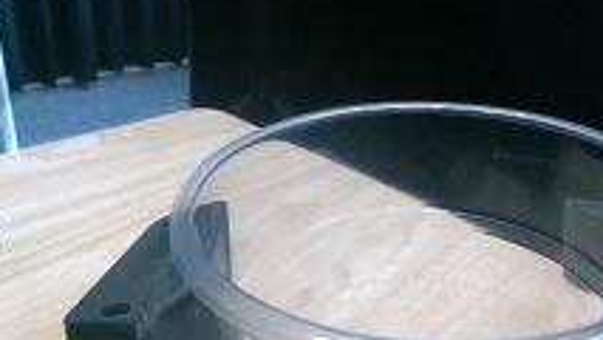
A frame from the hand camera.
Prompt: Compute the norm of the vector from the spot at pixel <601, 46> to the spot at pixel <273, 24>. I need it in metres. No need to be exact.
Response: 0.7 meters

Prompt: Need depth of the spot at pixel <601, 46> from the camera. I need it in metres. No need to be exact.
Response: 1.0 meters

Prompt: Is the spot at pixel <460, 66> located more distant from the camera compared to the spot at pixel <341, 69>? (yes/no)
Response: No

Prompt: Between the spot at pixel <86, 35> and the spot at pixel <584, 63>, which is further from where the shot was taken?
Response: The spot at pixel <86, 35>

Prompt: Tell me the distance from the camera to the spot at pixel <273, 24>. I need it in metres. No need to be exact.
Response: 1.5 meters

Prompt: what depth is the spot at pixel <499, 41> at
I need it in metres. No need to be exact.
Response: 1.2 meters

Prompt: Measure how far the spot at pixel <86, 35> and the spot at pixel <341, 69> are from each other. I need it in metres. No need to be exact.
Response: 1.1 meters

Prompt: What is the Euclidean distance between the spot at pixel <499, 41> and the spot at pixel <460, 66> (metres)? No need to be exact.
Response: 0.1 meters

